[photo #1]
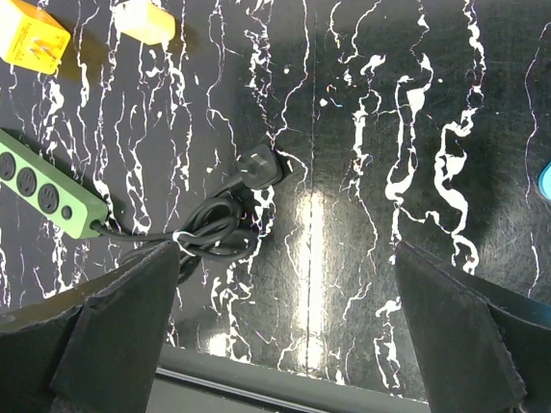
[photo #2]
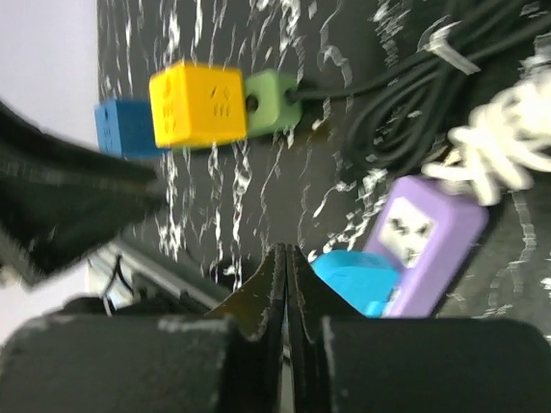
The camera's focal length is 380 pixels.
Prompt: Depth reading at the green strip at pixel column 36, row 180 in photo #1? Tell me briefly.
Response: About 46.8 cm from the camera.

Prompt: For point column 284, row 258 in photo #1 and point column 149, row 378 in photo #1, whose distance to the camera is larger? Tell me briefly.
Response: It's point column 284, row 258 in photo #1.

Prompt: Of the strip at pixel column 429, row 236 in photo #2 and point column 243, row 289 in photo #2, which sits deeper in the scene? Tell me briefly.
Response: The strip at pixel column 429, row 236 in photo #2, I'd say.

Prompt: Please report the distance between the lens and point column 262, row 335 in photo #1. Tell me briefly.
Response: Looks like 37.7 cm.

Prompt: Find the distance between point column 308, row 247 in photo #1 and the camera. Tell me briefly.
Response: 35.1 cm, roughly.

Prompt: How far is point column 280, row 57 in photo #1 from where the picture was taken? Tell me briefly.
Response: It's 35.5 cm away.

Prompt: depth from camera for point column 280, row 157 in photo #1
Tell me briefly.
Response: Around 35.9 cm.

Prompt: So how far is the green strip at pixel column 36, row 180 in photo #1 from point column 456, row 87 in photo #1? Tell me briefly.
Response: Around 47.5 cm.

